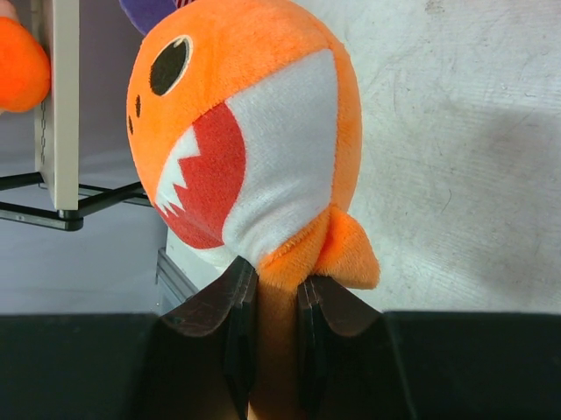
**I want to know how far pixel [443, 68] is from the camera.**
0.273 metres

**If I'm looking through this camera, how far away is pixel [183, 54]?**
0.113 metres

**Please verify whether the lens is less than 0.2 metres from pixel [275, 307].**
yes

